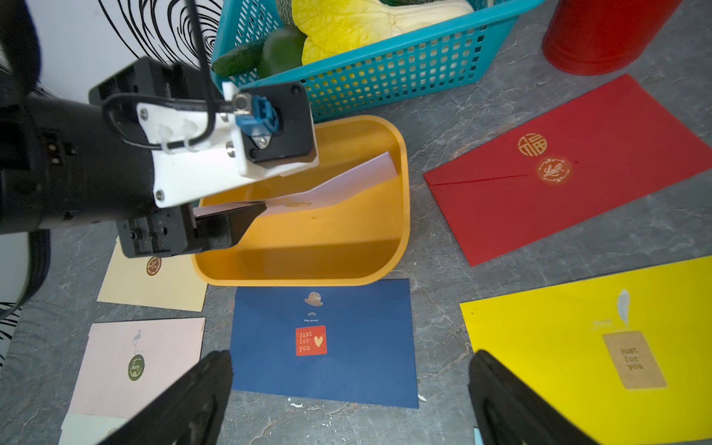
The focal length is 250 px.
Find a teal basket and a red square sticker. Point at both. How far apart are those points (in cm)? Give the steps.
Teal basket: pixel (438, 58), depth: about 25.6 cm
Red square sticker: pixel (310, 336), depth: about 27.9 cm
Difference in the image plane: about 30.8 cm
Depth difference = 27.9 - 25.6 = 2.3 cm
Straight-line distance = sqrt(difference in the image plane^2 + depth difference^2) = sqrt(30.8^2 + 2.3^2) = 30.9 cm
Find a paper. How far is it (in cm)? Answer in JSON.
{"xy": [362, 369], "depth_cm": 25.3}
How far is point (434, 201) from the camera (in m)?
0.281
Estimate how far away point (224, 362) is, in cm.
9.0
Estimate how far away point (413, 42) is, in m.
0.221
